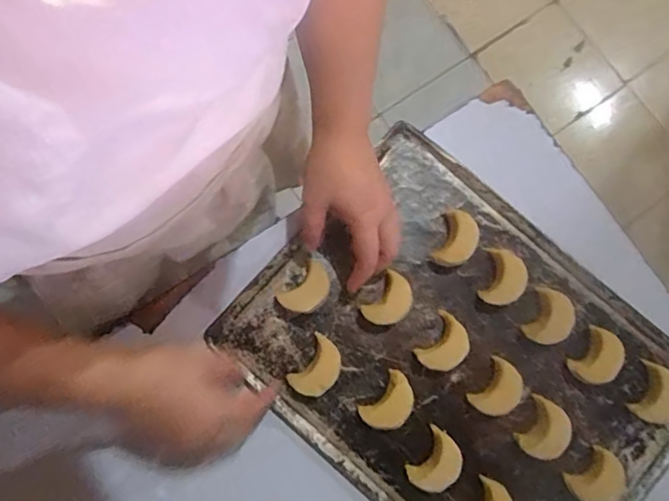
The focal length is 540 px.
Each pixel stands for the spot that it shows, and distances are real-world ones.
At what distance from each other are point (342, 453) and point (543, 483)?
0.716 feet

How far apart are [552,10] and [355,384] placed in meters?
1.376

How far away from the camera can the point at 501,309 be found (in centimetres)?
58.3

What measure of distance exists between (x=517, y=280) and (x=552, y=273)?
0.179ft

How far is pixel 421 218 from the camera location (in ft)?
1.955

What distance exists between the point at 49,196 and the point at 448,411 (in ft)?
1.523

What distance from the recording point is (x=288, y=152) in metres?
0.614

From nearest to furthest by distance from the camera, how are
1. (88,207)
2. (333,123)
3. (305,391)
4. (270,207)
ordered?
(88,207) < (333,123) < (305,391) < (270,207)

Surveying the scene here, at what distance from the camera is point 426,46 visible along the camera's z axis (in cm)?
140.7

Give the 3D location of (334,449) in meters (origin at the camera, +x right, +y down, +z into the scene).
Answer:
(0.000, 0.205, 0.553)

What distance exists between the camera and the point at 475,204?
599 millimetres

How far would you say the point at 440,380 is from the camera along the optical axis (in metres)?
0.575

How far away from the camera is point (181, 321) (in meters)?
0.567

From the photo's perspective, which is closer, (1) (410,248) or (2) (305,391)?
(2) (305,391)

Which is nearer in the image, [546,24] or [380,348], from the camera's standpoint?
[380,348]

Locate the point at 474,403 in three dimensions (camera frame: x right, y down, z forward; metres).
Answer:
(0.146, 0.160, 0.560)

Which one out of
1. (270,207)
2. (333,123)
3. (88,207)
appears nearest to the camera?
(88,207)

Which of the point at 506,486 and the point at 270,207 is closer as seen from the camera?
the point at 506,486

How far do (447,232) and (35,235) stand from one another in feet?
1.432

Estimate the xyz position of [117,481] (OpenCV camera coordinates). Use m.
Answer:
(-0.221, 0.236, 0.548)

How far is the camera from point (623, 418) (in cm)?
58.0

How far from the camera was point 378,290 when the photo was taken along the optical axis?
583mm
